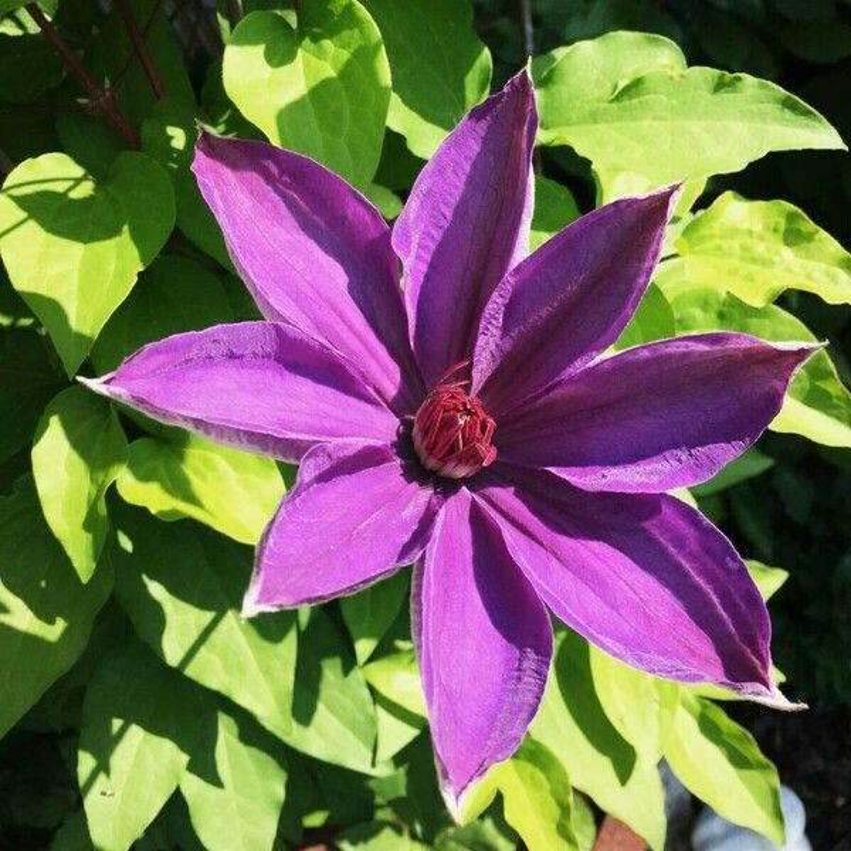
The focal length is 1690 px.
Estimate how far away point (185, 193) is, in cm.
36.3
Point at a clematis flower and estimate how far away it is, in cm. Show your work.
Location: (475, 424)
Edge pixels: (197, 146), (776, 697)
Apparent size = sqrt((776 - 197)^2 + (697 - 146)^2) = 799 px
Real size: about 13.9 cm
Distance = focal length * real size / apparent size = 1690 * 13.9 / 799 = 29.4 cm
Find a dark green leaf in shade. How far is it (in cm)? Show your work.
Location: (204, 614)
Edge pixels: (117, 512), (329, 745)
Apparent size = sqrt((329 - 117)^2 + (745 - 512)^2) = 315 px
Real size: about 7.2 cm
Distance = focal length * real size / apparent size = 1690 * 7.2 / 315 = 38.6 cm
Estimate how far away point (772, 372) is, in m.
0.289
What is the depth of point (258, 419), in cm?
27.9
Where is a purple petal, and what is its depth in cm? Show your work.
Location: (467, 224)
Edge pixels: (427, 383), (518, 74)
Apparent size = sqrt((518 - 427)^2 + (383 - 74)^2) = 322 px
Real size: about 5.7 cm
Distance = focal length * real size / apparent size = 1690 * 5.7 / 322 = 29.9 cm
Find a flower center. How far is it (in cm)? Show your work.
Location: (454, 430)
Edge pixels: (446, 373), (461, 477)
Apparent size = sqrt((461 - 446)^2 + (477 - 373)^2) = 105 px
Real size: about 1.8 cm
Distance = focal length * real size / apparent size = 1690 * 1.8 / 105 = 29.0 cm
